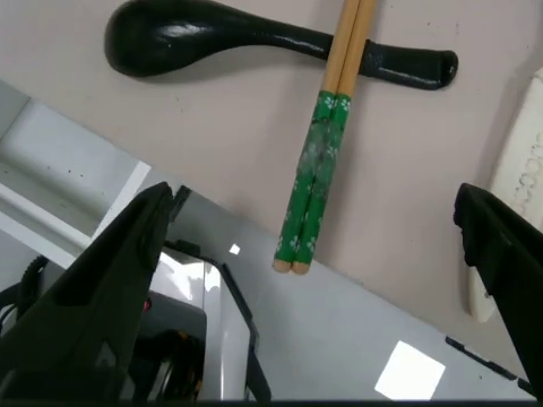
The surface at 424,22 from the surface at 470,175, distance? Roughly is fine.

~8 centimeters.

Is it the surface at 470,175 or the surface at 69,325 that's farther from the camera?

The surface at 470,175.

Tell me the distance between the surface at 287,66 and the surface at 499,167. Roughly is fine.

~11 centimeters.

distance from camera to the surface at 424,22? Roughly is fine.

~18 centimeters.

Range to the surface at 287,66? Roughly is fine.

~18 centimeters.

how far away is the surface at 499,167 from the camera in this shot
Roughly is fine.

~16 centimeters.

